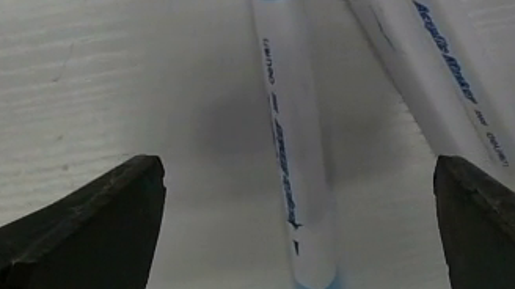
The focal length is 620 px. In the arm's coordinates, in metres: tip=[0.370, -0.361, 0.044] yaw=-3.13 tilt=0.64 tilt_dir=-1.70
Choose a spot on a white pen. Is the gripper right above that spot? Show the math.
White pen: at (280, 21)
Going straight down, the gripper lands at: (291, 135)
Gap right in the picture ≈ -0.003 m
Gap up in the picture ≈ 0.033 m
Picture right, in the arm's axes = (cos(yaw), sin(yaw)) = (cos(-3.13), sin(-3.13)) = (-1.000, -0.012)
Picture up, in the arm's axes = (-sin(yaw), cos(yaw)) = (0.012, -1.000)
Move = gap right × picture right + gap up × picture up = -0.003 × (-1.000, -0.012) + 0.033 × (0.012, -1.000) = (0.003, -0.033) m
Target = tip + move = (0.370, -0.361) + (0.003, -0.033) = (0.373, -0.394) m
Distance to move = √(0.003² + (-0.033)²) = 0.033 m
Lined up (within 0.02 m)? 0.033 ≥ 0.02, so no
